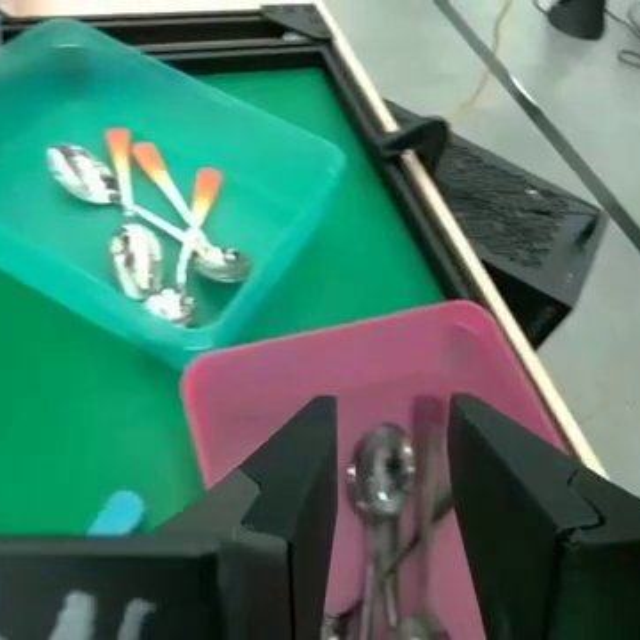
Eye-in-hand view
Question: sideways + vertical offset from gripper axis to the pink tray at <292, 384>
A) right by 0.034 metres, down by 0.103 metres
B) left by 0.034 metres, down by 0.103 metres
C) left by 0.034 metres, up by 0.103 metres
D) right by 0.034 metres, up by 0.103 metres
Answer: B

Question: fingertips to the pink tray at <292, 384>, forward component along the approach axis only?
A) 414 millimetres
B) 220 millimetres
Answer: B

